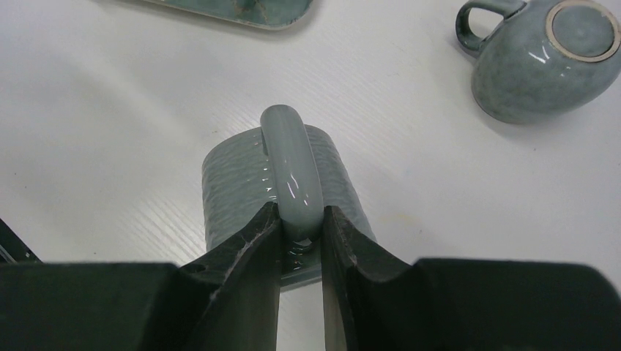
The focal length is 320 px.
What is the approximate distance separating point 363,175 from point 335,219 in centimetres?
18.0

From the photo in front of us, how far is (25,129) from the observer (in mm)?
312

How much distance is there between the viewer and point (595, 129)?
0.300 m

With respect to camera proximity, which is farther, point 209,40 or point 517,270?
point 209,40

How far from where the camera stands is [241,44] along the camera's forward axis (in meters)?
0.328

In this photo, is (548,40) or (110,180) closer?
(548,40)

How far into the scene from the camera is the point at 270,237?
10.3 cm

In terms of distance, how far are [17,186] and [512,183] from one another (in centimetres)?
46.8

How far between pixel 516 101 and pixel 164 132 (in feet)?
1.041

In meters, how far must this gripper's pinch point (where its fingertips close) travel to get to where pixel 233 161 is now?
0.043

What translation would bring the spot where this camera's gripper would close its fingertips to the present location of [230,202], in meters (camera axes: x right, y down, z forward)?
(-0.034, -0.004, 0.001)

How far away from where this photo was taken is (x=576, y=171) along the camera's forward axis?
29.2 cm

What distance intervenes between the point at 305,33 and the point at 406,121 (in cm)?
14.0

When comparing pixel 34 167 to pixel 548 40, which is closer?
pixel 548 40

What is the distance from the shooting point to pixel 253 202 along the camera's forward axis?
0.479 ft

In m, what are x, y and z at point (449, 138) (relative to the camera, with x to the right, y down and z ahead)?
(0.135, -0.034, 0.301)

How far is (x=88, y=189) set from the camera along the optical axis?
29.8 centimetres

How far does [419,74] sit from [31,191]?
1.297 ft

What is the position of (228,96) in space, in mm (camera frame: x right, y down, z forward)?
(-79, -78, 316)

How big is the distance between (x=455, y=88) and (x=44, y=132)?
1.349ft

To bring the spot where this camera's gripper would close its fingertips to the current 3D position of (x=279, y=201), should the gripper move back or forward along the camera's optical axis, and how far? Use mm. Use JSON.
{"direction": "back", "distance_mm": 24}

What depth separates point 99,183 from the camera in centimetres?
29.9

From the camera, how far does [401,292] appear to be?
0.043 m

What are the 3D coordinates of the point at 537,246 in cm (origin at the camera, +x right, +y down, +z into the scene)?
(20.5, 6.5, 27.9)

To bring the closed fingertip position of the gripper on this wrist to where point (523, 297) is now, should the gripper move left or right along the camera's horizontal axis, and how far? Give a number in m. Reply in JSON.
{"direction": "right", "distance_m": 0.024}

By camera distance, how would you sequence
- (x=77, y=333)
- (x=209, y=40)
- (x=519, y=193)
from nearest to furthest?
1. (x=77, y=333)
2. (x=519, y=193)
3. (x=209, y=40)

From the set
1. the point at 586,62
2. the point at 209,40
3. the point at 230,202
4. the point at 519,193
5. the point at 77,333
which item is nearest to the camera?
the point at 77,333
